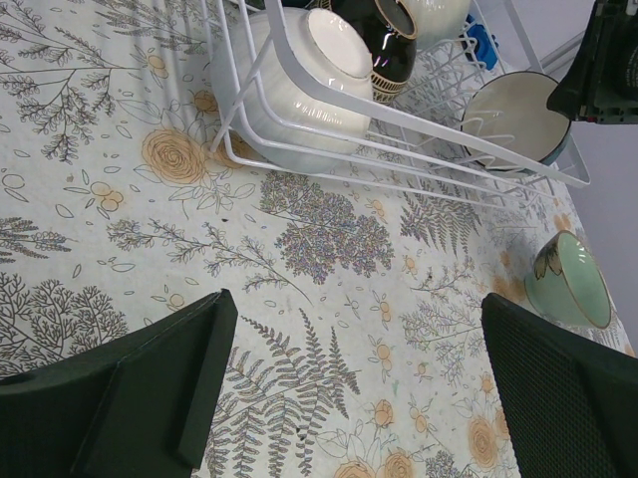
Prompt: Find the distance between the dish rack located at [410, 171] and the camera.
A. 8.2 inches
B. 16.7 inches
C. 33.9 inches
D. 4.1 inches
Response: B.

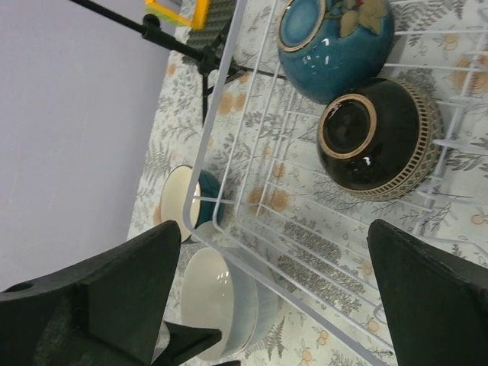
Prompt: Find the distance between the rack located at [306, 239] and the camera.
A. 15.3 inches
B. 27.4 inches
Response: A.

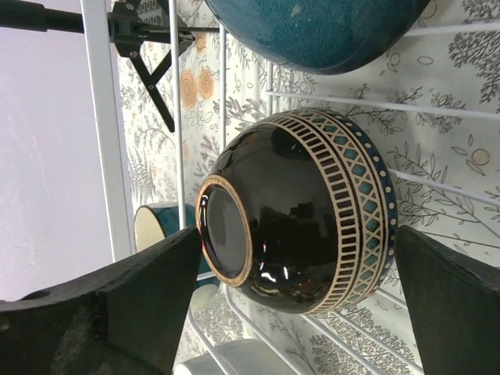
Prompt: Find the distance between the rack located at [97, 69] and the camera.
A. 3.3 inches
B. 12.8 inches
C. 6.5 inches
D. 25.2 inches
Response: C.

